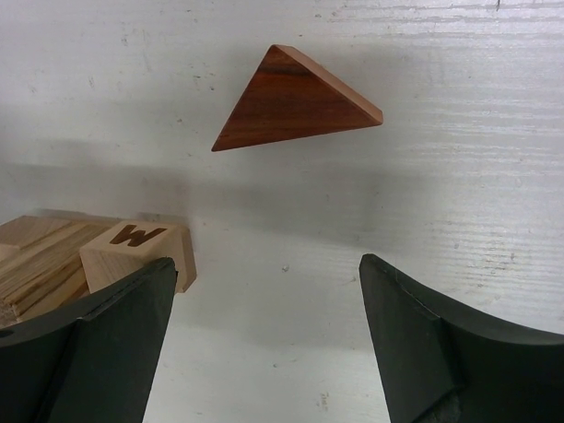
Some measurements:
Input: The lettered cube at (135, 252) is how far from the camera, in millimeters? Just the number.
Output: 141
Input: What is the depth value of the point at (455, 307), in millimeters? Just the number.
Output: 89
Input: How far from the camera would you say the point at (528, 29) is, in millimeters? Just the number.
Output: 116
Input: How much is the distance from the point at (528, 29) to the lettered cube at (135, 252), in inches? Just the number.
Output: 6.2
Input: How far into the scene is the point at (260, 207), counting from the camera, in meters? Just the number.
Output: 0.165
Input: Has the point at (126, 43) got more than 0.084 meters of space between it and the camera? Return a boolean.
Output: True
